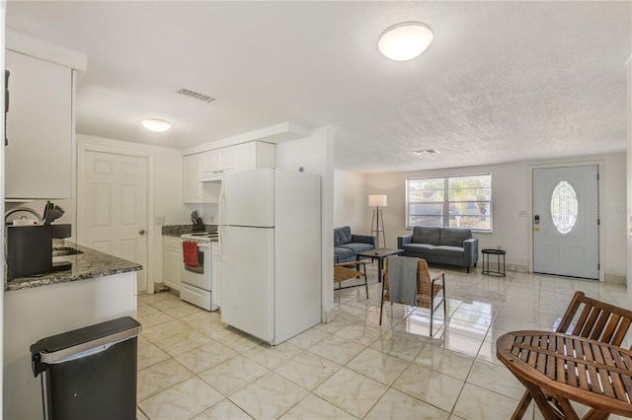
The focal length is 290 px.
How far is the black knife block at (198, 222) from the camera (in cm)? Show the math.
Edges: (196, 210), (199, 232)
Actual size ≈ 36.8 cm
Size in the image = sqrt((199 - 196)^2 + (232 - 210)^2) = 22 px
Distance = focal length * actual size / size in the image = 290 * 36.8 / 22 = 485.1 cm
